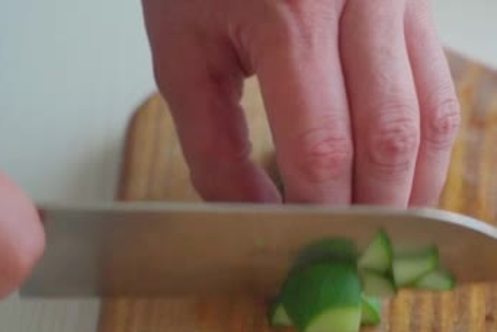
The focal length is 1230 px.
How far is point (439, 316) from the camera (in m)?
0.465
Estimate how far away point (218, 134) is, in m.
0.438
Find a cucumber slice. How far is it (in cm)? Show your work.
Position in the image: (324, 299)
Edge pixels: (282, 286), (361, 310)
Apparent span = √((361 − 282)² + (310 − 286)²) = 83 px
Physical span ≈ 2.9 cm
Depth = focal length × physical span ÷ apparent span = 1230 × 2.9 ÷ 83 = 43.0 cm
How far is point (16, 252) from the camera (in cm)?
37.1
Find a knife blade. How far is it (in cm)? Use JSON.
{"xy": [241, 245], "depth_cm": 42.8}
